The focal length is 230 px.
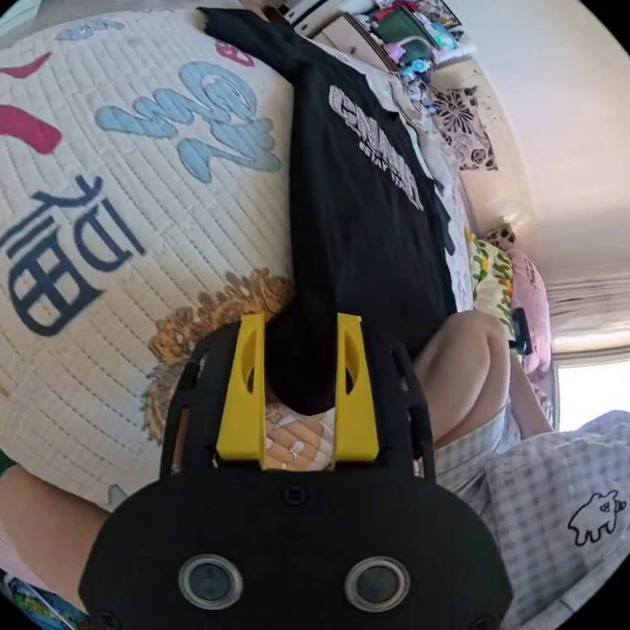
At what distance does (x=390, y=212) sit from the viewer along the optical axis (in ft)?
1.25

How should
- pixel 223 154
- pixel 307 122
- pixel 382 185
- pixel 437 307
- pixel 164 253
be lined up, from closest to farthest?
pixel 164 253 → pixel 223 154 → pixel 307 122 → pixel 382 185 → pixel 437 307

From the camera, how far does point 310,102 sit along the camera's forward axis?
0.850 ft

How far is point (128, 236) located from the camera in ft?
0.40

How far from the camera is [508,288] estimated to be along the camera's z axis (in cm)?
131.3

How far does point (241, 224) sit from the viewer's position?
19.0cm

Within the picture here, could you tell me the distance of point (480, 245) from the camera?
1447mm

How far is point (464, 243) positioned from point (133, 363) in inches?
63.35

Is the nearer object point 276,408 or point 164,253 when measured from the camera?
point 164,253

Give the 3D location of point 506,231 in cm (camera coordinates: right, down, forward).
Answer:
(177.5, -75.2, 166.8)

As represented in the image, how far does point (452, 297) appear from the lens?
0.60m

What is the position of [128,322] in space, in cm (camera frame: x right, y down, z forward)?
(-11.7, 0.5, 12.0)

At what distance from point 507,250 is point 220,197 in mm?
2382

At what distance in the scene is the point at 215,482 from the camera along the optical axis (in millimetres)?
47

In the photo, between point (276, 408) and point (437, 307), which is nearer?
point (276, 408)

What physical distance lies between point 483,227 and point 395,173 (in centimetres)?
209.5

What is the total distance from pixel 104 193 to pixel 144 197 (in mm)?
31

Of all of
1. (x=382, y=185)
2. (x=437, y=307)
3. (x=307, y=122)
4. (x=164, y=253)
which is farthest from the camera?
(x=437, y=307)

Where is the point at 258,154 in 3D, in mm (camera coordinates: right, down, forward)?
(-57, -167, 207)

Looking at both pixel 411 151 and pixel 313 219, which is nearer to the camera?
pixel 313 219

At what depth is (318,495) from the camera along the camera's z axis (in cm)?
4.7

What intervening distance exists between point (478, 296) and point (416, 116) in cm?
108.1

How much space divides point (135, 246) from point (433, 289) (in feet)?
1.80
